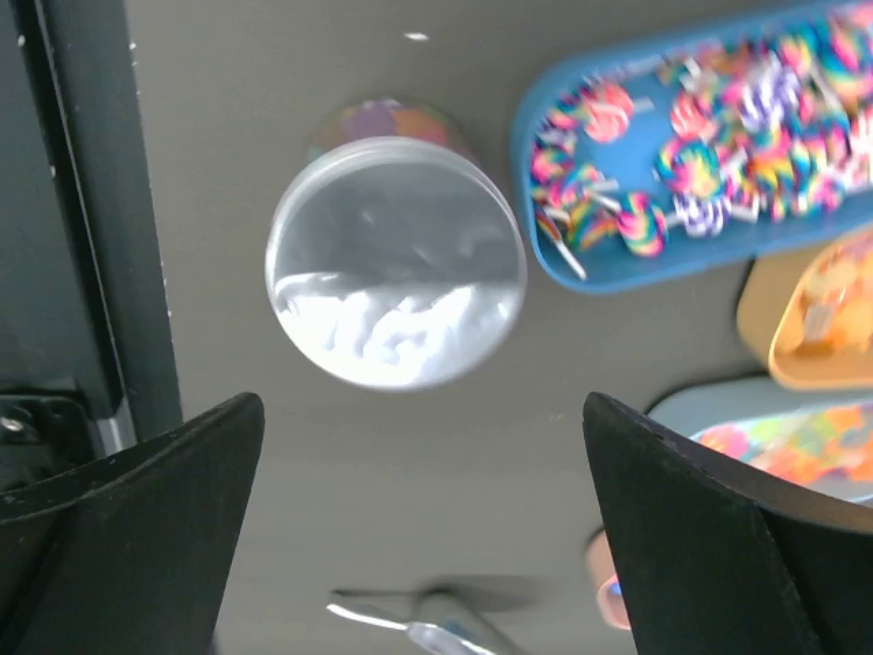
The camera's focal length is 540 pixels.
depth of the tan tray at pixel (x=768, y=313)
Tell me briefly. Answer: About 291 millimetres from the camera.
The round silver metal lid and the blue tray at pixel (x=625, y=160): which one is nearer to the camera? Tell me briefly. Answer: Should be the round silver metal lid.
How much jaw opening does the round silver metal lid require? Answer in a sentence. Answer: My estimate is 83 millimetres.
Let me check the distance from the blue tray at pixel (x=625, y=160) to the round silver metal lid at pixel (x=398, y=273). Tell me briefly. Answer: Approximately 153 millimetres.
